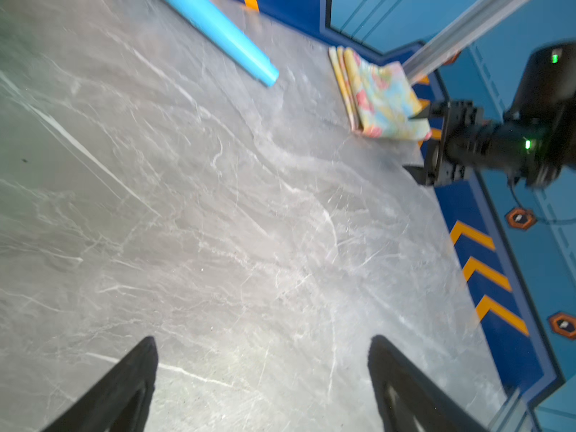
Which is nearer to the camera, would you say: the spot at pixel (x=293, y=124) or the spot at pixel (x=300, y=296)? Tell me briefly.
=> I'd say the spot at pixel (x=300, y=296).
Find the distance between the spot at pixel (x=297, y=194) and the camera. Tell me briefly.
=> About 34.0 centimetres.
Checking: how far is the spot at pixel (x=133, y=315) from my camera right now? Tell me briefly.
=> The spot at pixel (x=133, y=315) sits about 19.2 centimetres away.
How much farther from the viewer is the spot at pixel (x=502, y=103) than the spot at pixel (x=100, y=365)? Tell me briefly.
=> The spot at pixel (x=502, y=103) sits 39.3 centimetres further back.
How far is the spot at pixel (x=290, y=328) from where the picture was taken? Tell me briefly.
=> 27.7 centimetres.
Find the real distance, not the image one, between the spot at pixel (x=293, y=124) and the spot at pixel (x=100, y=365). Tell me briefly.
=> roughly 34.9 centimetres
